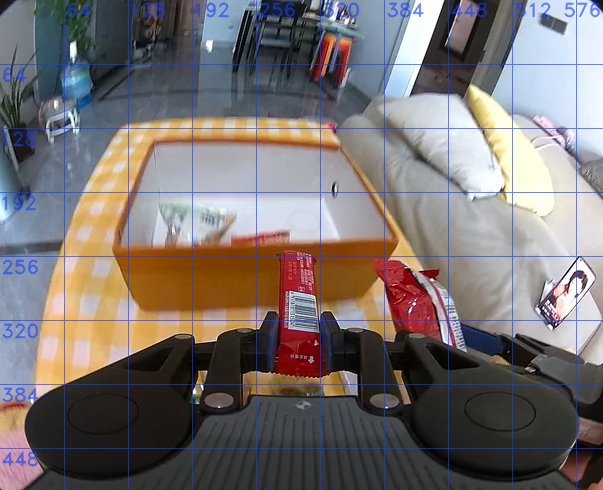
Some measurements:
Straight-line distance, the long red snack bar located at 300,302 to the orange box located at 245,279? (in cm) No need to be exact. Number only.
14
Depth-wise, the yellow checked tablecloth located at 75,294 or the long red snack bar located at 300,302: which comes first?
long red snack bar
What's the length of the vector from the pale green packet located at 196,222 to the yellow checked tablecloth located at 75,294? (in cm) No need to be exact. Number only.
19
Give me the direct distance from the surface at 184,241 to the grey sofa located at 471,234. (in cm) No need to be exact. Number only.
57
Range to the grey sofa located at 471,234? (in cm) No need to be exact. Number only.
54
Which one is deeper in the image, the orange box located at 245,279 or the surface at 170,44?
surface at 170,44
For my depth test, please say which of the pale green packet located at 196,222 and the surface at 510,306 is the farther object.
surface at 510,306
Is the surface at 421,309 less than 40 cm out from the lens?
yes
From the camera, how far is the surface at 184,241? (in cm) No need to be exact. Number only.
29
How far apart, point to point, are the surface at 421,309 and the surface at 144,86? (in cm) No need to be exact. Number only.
263
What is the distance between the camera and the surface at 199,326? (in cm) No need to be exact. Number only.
30
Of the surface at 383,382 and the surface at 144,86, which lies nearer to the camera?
surface at 383,382
